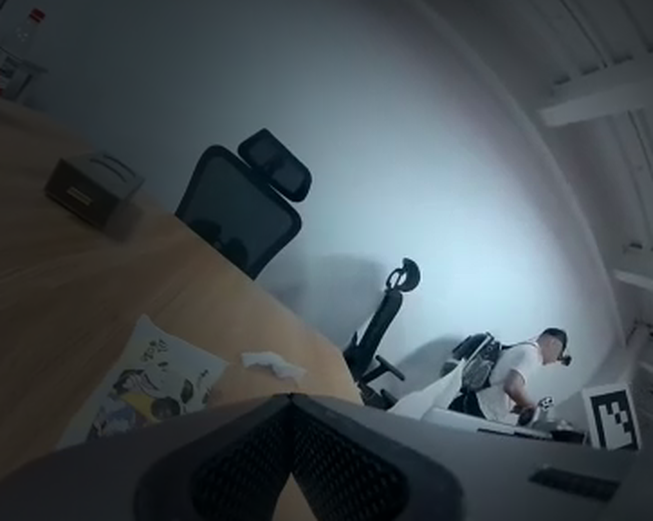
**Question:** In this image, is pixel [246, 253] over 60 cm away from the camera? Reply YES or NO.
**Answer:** YES

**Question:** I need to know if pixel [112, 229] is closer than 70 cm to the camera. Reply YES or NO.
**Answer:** YES

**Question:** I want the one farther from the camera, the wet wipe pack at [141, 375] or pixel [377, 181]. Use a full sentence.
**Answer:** As for the wet wipe pack at [141, 375] and pixel [377, 181], the farther away is pixel [377, 181].

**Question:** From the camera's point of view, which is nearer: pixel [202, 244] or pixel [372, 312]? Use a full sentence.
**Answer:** Of pixel [202, 244] and pixel [372, 312], the camera is closer to pixel [202, 244].

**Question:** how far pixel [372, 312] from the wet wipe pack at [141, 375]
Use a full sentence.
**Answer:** The distance of pixel [372, 312] from the wet wipe pack at [141, 375] is about 163.9 cm.

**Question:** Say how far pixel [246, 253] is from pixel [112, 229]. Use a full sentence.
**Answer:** The distance from pixel [246, 253] to pixel [112, 229] is 71.4 cm.

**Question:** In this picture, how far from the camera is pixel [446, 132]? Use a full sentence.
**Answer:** In this image, the depth of pixel [446, 132] is roughly 158.8 cm.

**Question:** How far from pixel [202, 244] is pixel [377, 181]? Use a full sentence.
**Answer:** distance from pixel [377, 181] to pixel [202, 244] is roughly 115.2 cm

